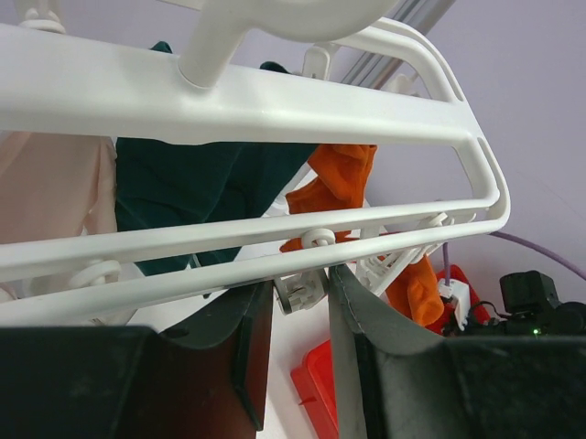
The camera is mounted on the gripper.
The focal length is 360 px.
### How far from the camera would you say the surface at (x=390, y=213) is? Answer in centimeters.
I'd say 14 centimeters.

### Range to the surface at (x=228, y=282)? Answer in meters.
Maybe 0.10 meters.

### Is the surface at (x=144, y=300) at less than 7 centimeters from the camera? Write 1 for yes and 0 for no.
0

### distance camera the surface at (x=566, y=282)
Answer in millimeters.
It's 601 millimeters away.

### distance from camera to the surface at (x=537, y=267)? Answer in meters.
0.63 meters, roughly.

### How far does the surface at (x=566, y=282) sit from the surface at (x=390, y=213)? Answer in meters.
roughly 0.63 meters

